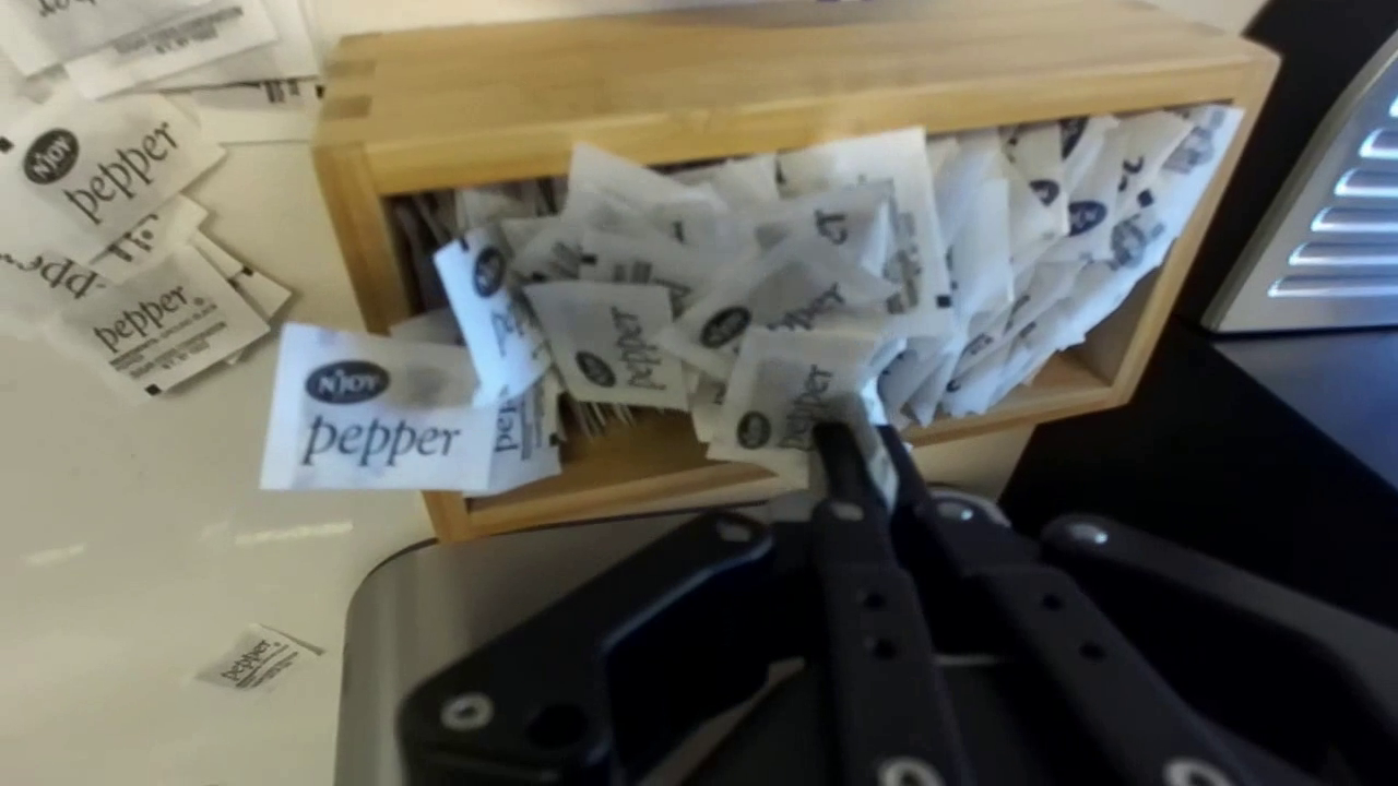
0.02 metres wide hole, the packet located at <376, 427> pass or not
nope

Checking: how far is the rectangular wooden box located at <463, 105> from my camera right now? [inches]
5.1

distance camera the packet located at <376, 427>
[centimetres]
13.5

